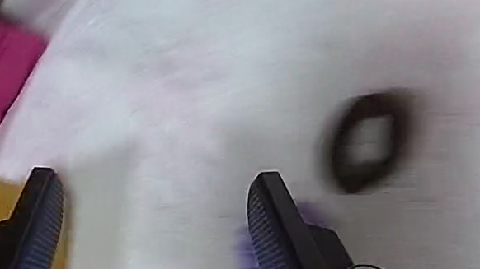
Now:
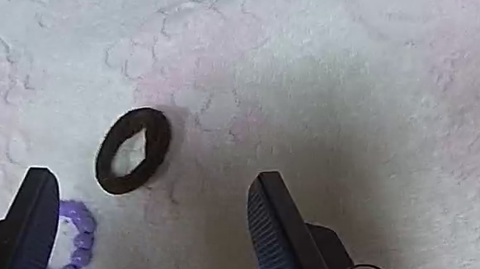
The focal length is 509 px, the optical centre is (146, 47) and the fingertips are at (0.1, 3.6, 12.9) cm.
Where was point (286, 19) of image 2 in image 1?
out of view
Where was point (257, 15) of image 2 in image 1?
out of view
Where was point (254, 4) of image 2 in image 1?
out of view
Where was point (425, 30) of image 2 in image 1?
out of view
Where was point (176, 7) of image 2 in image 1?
out of view
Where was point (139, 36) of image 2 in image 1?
[344, 9]
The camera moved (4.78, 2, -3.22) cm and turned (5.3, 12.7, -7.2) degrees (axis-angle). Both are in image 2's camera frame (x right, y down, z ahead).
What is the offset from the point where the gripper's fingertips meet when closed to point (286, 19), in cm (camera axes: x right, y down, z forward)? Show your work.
Match in image 1: out of view, so can't triangulate
Depth ≈ 23.7 cm
Right of the camera ≈ 6.7 cm
Down from the camera ≈ -1.4 cm
Offset = (right, down, depth) − fingertips = (6.7, -1.4, 23.7) − (0.1, 3.6, 12.9) = (6.6, -5.0, 10.8) cm
Between the fingers? no
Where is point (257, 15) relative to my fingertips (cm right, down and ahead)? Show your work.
Match in image 1: out of view, so can't triangulate
Depth ≈ 24.8 cm
Right of the camera = (x − centre x) × depth ÷ focal length = (257 − 146) × 24.8 ÷ 509 = 5.4 cm
Down from the camera = (y − centre y) × depth ÷ focal length = (15 − 47) × 24.8 ÷ 509 = -1.6 cm
Offset = (right, down, depth) − fingertips = (5.4, -1.6, 24.8) − (0.1, 3.6, 12.9) = (5.3, -5.2, 11.9) cm
Between the fingers? no
